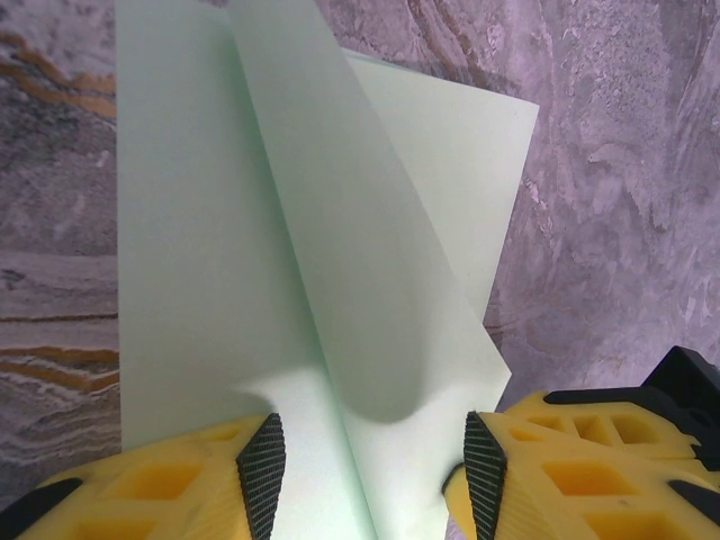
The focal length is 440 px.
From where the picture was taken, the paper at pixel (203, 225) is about seven centimetres away.
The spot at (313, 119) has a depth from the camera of eight centimetres.
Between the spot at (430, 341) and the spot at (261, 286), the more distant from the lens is the spot at (430, 341).
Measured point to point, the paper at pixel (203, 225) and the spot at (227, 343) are two centimetres apart.
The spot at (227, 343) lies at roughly eight centimetres from the camera.
